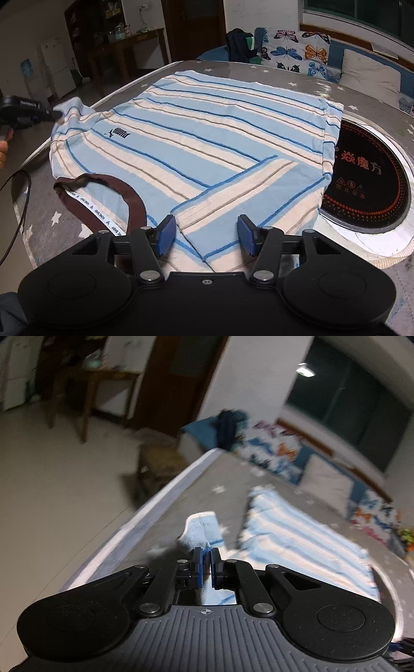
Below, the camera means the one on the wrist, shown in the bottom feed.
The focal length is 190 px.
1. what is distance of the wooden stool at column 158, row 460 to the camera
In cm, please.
I'd say 99.5 cm.
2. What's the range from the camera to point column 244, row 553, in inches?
10.6 in from the camera.
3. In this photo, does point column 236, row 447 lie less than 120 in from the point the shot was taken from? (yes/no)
Yes
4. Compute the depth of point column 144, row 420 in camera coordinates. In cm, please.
Around 222.8 cm.
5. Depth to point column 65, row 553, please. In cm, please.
77.0 cm from the camera.
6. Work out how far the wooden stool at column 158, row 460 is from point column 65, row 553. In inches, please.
approx 27.6 in
